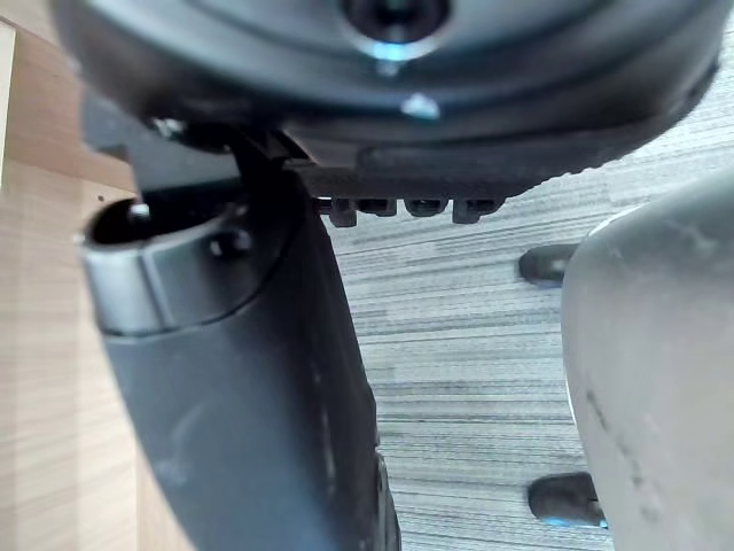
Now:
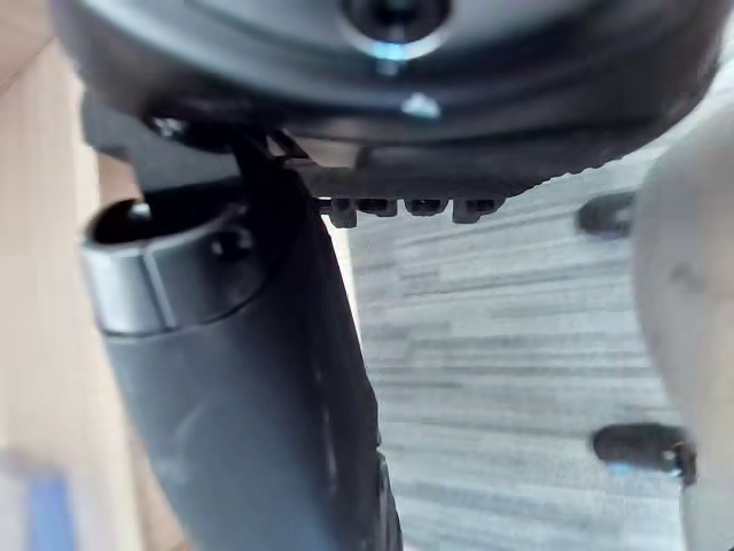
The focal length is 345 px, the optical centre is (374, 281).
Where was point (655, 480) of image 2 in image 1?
[586, 531]
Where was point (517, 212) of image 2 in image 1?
[464, 257]
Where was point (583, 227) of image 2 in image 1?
[522, 275]
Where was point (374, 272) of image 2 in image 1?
hidden
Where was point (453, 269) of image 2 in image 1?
[399, 308]
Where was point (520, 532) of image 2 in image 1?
out of view
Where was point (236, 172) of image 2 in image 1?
on the gripper
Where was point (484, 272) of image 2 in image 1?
[429, 314]
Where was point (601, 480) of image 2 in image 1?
[536, 534]
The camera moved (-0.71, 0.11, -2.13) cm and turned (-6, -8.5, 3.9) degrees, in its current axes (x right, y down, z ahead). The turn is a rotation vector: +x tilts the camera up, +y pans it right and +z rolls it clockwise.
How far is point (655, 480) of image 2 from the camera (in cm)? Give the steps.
Match in image 1: (586, 531)
Lens distortion: small
Corrected for the turn = (586, 531) rotated by (6, 8.5, -3.9) degrees = (662, 486)
Disparity in x = 662 − 655 = 7 px, too small to triangulate
Depth ≈ 50.8 cm
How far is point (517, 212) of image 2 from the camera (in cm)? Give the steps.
Match in image 1: (464, 257)
Lens distortion: small
Corrected for the turn = (464, 257) rotated by (6, 8.5, -3.9) degrees = (520, 210)
Disparity in x = 520 − 517 = 3 px, too small to triangulate
Depth ≈ 59.3 cm
